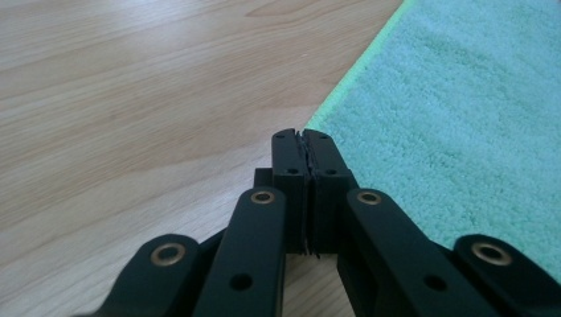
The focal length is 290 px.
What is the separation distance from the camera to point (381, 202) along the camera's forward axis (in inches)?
2.84

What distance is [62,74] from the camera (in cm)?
11.8

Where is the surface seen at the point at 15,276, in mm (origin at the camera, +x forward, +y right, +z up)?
(85, -79, -35)

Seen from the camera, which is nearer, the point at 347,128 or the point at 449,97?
the point at 347,128

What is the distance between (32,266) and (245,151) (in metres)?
0.08

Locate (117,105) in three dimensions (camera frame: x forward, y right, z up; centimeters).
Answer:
(11.5, -6.6, 2.2)

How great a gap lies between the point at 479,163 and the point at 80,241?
149 millimetres

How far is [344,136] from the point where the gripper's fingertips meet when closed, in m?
0.02

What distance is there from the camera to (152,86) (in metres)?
0.12

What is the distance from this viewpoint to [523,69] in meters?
0.16

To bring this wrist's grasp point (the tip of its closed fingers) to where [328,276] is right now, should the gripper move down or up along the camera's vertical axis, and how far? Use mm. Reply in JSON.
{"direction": "down", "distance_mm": 39}

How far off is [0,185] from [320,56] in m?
0.14

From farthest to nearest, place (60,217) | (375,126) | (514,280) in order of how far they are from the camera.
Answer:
(375,126)
(60,217)
(514,280)

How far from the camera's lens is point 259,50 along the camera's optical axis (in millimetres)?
141

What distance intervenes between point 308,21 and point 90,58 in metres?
0.11

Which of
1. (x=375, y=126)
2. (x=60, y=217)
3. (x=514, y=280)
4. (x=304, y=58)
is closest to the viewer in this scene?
(x=514, y=280)

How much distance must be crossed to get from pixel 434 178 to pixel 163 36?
0.13 metres

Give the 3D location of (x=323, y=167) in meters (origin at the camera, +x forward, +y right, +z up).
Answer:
(0.082, 0.012, -0.002)

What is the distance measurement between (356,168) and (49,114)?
0.387 feet

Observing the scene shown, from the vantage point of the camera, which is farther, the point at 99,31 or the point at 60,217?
the point at 99,31

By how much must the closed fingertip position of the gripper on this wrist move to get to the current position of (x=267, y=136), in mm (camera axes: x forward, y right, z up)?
(8, -15, 11)

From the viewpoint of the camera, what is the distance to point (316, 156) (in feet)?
0.29

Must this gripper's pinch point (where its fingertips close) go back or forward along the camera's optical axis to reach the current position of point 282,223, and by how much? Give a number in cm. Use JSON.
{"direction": "back", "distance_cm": 4.7}

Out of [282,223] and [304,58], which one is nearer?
[282,223]

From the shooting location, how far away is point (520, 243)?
9.8cm

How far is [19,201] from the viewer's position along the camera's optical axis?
9.4cm

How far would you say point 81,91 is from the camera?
115 mm
